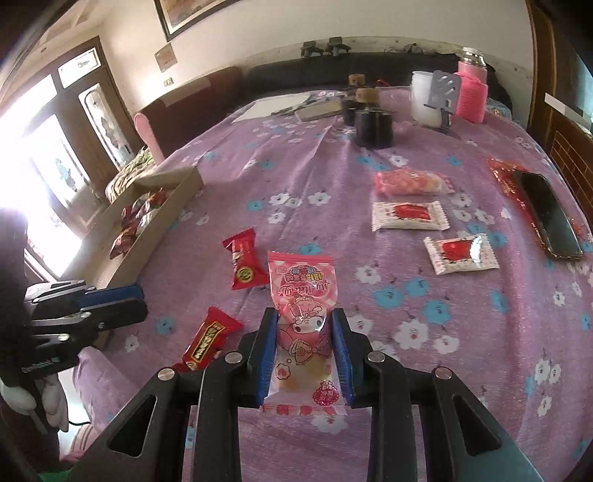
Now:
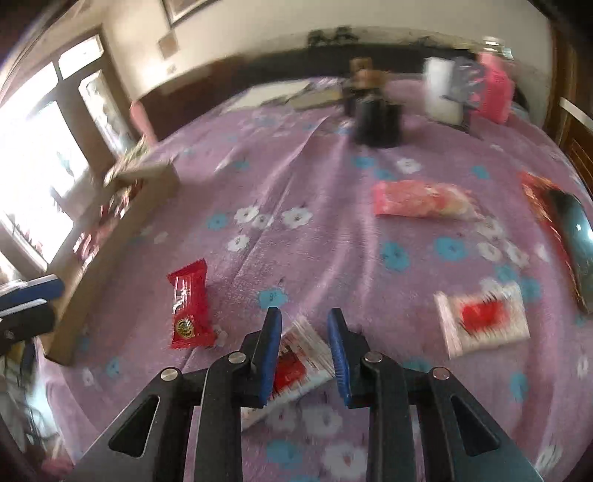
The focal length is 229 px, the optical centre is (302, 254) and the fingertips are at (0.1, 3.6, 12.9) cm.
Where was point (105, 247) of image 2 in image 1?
[146, 233]
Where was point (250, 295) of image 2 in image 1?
[293, 249]
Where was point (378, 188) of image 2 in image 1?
[377, 176]
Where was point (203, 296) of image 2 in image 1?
[255, 253]
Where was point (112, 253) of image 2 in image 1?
[154, 237]
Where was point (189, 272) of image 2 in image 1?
[242, 237]
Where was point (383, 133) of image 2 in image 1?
[378, 138]
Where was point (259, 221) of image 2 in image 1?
[291, 203]
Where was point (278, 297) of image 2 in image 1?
[314, 249]
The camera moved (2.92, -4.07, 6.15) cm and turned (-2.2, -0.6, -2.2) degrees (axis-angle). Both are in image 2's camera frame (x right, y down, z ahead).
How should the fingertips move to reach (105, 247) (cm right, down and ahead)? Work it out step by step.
In image 1: (146, 233)
Lens distortion: too large to triangulate
Estimated depth ≈ 18.3 cm
Right of the camera ≈ -21.8 cm
Down from the camera ≈ -0.8 cm
Offset = (right, down, depth) − fingertips = (-21.8, -0.8, 18.3) − (0.1, 3.6, 12.9) = (-21.9, -4.4, 5.4) cm
If I closed now, would that point be between the fingertips? no
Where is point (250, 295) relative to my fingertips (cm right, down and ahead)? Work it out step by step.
In image 1: (293, 249)
Lens distortion: small
Without the rotation = (293, 249) rotated by (2.2, 0.6, 2.2) degrees = (296, 240)
Disparity in y = 240 − 295 = -55 px
Pixels from centre = 240 − 254 = -14 px
Depth = (focal length × move down − pixels from centre × move ahead) ÷ disparity = (229 × (-4.07) − (-14) × 6.15) ÷ (-55) = (-932.03 − (-86.1)) ÷ (-55) = -845.93 ÷ (-55) = 15.4 cm
Right of the camera = (x − centre x) × depth ÷ focal length = (250 − 302) × 15.4 ÷ 229 = -3.5 cm
Down from the camera = (y − centre y) × depth ÷ focal length = (295 − 254) × 15.4 ÷ 229 = 2.8 cm
Offset = (right, down, depth) − fingertips = (-3.5, 2.8, 15.4) − (0.1, 3.6, 12.9) = (-3.6, -0.8, 2.5) cm
If I closed now, would that point be between the fingertips? no
